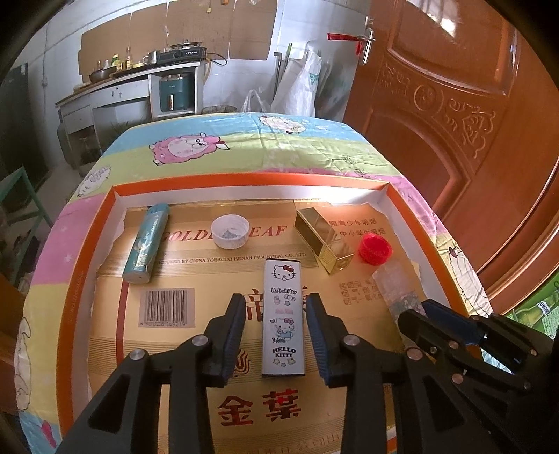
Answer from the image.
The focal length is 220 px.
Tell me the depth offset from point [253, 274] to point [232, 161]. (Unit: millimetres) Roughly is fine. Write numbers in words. one hundred seven millimetres
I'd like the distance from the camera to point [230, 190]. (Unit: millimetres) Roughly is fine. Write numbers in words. one hundred ninety-four millimetres
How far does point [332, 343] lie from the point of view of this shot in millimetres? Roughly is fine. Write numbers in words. seventy-eight millimetres
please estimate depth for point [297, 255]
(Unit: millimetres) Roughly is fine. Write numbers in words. one hundred seventy-one millimetres
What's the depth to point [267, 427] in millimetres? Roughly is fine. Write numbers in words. ninety-one millimetres
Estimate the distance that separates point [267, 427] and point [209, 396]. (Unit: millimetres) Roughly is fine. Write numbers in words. thirty-nine millimetres
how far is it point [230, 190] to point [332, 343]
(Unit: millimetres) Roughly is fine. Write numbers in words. one hundred sixty-two millimetres
